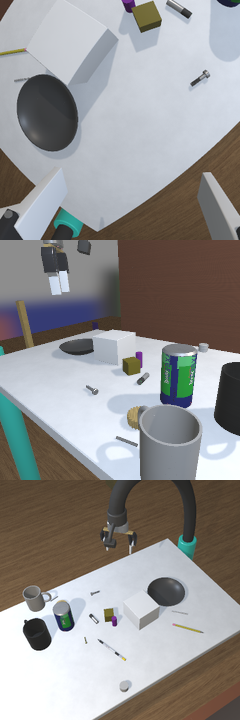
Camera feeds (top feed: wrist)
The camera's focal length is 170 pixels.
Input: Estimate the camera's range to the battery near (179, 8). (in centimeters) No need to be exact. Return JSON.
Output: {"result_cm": 23}
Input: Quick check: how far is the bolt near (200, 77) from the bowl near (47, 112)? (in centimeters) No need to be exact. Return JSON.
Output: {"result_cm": 32}
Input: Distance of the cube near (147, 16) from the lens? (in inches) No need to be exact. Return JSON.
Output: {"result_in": 9}
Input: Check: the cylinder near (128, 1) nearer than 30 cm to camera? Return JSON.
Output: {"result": true}
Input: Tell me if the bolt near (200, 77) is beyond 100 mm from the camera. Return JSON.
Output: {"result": true}
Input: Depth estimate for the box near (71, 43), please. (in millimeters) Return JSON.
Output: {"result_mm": 219}
